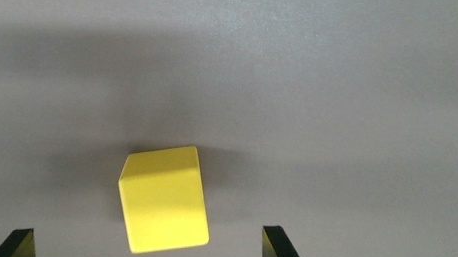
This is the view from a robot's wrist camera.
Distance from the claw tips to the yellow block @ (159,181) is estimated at 6.3 cm.
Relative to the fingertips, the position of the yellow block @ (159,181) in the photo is higher.
